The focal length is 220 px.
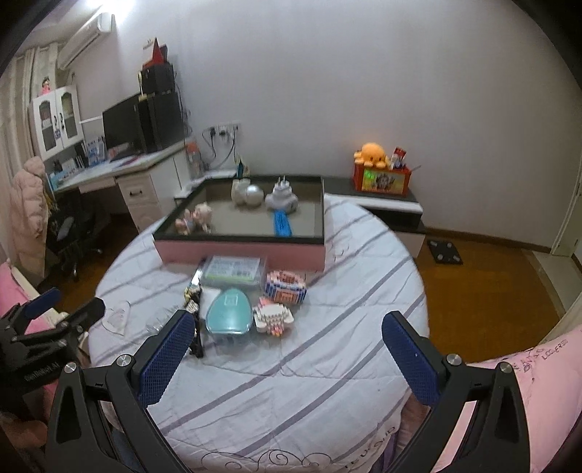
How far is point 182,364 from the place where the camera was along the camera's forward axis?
0.212 metres

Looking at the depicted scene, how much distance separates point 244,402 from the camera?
0.597 ft

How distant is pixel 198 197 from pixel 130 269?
0.222 metres

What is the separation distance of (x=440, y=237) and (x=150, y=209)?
81.02 inches

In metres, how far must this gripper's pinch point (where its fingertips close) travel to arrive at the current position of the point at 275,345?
0.128

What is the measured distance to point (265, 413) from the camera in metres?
0.173

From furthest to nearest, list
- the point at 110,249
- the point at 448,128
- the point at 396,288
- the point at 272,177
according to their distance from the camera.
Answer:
1. the point at 110,249
2. the point at 448,128
3. the point at 272,177
4. the point at 396,288

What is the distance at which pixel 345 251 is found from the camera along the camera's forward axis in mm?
351

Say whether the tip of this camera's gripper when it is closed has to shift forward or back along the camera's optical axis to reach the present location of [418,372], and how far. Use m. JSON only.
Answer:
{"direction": "back", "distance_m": 0.063}

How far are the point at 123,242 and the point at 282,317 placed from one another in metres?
2.051

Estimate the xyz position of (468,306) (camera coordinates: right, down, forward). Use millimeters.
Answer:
(1081, 339, 981)

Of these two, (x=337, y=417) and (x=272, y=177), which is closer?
(x=337, y=417)

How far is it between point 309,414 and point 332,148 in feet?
4.598

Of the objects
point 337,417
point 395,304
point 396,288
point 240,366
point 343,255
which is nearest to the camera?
point 337,417

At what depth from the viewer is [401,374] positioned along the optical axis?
190 millimetres

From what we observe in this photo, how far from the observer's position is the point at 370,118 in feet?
3.694

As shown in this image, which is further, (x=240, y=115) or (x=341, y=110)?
(x=240, y=115)

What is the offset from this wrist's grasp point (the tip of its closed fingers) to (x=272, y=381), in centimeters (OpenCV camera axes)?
(-1.6, 9.8, 7.1)

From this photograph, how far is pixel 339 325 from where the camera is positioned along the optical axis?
0.250m

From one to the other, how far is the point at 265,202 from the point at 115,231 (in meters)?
2.199

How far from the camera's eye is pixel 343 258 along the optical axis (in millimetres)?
340

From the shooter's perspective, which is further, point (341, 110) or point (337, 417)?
point (341, 110)

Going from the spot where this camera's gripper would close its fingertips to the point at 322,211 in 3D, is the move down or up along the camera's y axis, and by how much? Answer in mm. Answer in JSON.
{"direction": "up", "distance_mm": 98}

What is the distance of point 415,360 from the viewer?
70 millimetres

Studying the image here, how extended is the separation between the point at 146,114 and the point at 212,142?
0.524 meters

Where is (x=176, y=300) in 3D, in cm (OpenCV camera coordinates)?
(-15.8, 7.3, 28.7)

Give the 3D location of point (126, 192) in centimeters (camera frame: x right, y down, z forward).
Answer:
(-97.6, -34.6, 107.5)
